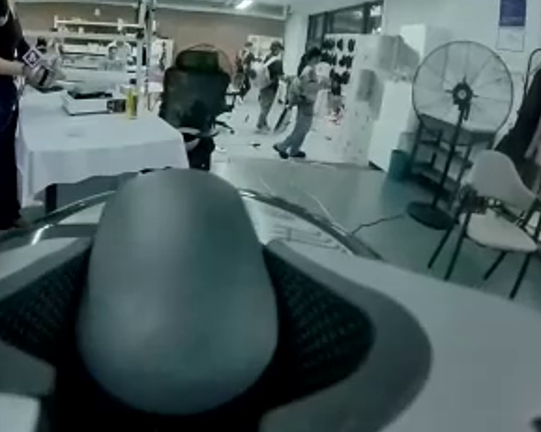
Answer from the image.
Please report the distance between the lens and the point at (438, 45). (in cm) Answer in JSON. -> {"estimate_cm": 274.9}
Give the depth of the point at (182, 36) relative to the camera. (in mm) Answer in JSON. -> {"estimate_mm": 4497}
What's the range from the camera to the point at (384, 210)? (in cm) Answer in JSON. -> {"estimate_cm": 256.5}
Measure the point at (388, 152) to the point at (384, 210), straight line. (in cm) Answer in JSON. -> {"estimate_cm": 106.1}
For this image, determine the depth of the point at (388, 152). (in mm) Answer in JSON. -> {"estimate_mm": 3309}
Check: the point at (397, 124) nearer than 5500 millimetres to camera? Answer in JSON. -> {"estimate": true}
